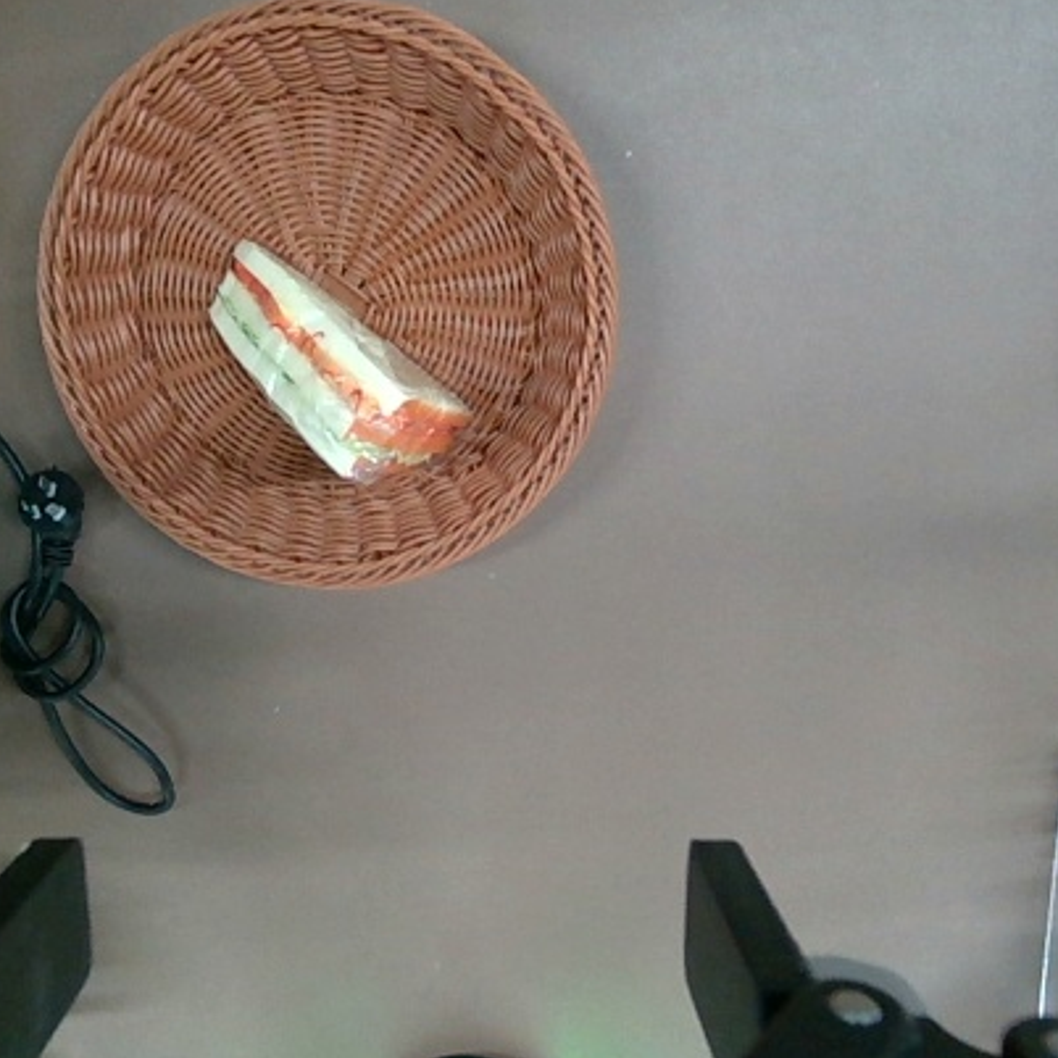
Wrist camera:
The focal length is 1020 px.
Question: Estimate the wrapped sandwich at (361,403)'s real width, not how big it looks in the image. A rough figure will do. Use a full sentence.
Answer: The true width of the wrapped sandwich at (361,403) is 6 cm.

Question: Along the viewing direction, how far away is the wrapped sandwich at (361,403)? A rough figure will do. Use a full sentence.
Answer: The wrapped sandwich at (361,403) lies at roughly 46 cm from the camera.

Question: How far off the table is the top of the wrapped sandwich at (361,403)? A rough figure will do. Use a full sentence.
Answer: The top of the wrapped sandwich at (361,403) is 13 cm above the table.

